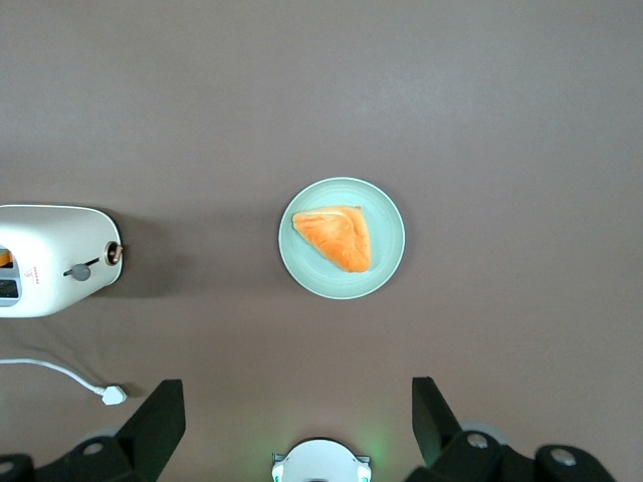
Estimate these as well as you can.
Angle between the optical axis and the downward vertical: 13°
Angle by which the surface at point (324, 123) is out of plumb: 90°
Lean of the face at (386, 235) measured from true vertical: 86°
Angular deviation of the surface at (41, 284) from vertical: 84°
